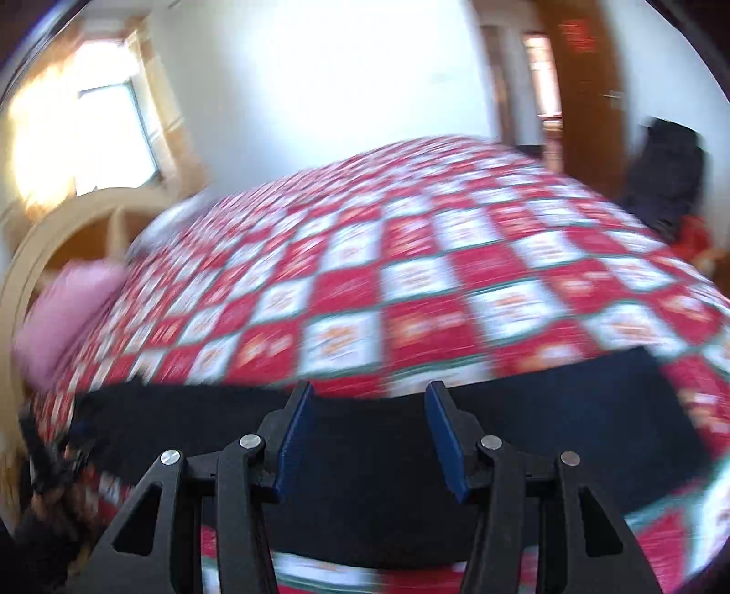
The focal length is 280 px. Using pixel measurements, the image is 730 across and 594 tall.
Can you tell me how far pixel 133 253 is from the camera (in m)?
1.085

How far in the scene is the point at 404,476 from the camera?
0.563 ft

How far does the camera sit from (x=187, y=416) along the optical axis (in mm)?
253

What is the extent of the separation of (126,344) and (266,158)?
2.167 meters

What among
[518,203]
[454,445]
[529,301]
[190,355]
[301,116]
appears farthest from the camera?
[301,116]

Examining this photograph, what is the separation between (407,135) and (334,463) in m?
2.376

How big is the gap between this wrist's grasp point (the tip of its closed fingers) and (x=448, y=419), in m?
0.048

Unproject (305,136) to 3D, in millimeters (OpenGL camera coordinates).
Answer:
(-520, 1475, -1945)

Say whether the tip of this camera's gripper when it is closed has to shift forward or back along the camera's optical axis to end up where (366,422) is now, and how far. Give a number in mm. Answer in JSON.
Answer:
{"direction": "forward", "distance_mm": 85}

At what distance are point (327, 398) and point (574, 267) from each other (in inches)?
12.56

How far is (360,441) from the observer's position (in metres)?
0.203

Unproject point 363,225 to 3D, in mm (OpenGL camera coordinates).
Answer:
(-8, 171, -519)

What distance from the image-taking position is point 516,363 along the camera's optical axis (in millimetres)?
210

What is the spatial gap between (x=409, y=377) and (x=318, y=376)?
91 mm

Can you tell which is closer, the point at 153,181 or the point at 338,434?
the point at 338,434

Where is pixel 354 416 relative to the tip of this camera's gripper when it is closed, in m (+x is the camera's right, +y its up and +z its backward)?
(-0.012, -0.047, -0.092)

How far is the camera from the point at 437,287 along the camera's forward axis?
1.092ft

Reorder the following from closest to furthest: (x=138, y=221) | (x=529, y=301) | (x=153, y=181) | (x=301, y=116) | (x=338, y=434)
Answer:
(x=338, y=434), (x=529, y=301), (x=138, y=221), (x=153, y=181), (x=301, y=116)

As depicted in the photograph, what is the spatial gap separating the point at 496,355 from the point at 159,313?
63.7cm

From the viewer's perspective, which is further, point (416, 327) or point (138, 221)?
point (138, 221)

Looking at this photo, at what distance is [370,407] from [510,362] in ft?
0.407

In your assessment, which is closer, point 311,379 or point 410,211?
point 311,379

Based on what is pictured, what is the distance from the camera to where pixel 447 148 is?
0.920 metres

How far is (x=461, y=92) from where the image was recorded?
64.82 inches

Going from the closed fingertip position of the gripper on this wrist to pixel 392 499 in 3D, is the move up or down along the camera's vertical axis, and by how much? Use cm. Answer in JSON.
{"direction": "down", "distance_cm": 8.9}

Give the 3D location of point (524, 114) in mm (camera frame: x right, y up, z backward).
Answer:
(2218, 2836, -2738)

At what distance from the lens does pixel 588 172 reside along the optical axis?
5.439ft
